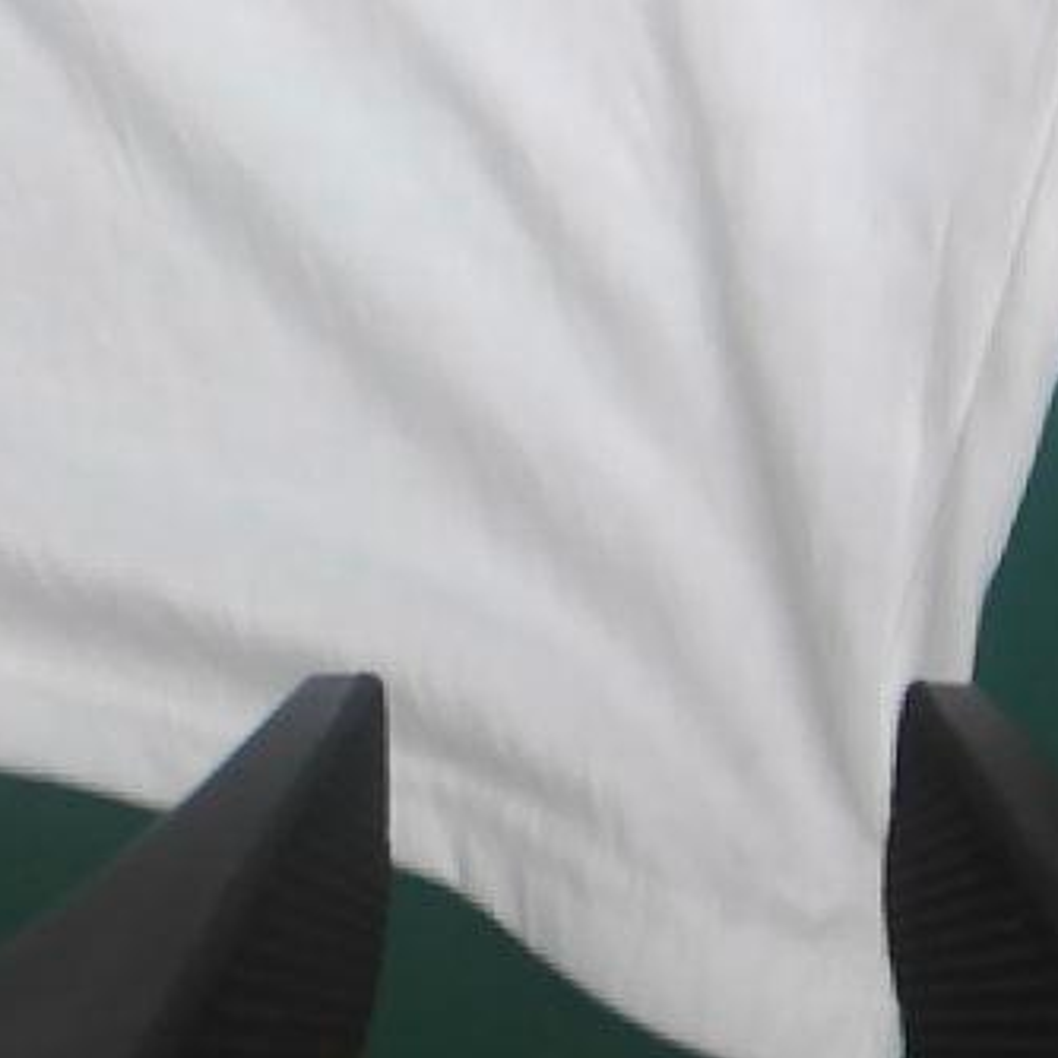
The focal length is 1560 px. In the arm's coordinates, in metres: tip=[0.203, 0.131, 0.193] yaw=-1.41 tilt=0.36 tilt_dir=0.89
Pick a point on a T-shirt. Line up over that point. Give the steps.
T-shirt: pixel (407, 169)
Going straight down, the gripper lands at: (810, 536)
Offset right in the picture ≈ -0.063 m
Offset up in the picture ≈ 0.052 m
Picture right, in the arm's axes = (cos(yaw), sin(yaw)) = (cos(-1.41), sin(-1.41)) = (0.160, -0.987)
Picture up, in the arm's axes = (-sin(yaw), cos(yaw)) = (0.987, 0.160)
Move = offset right × picture right + offset up × picture up = -0.063 × (0.160, -0.987) + 0.052 × (0.987, 0.160) = (0.041, 0.071) m
Target = tip + move = (0.203, 0.131) + (0.041, 0.071) = (0.244, 0.202) m
Length of the move = √(0.041² + 0.071²) = 0.082 m
Lined up before the move (within 0.02 m)? 0.082 ≥ 0.02, so no
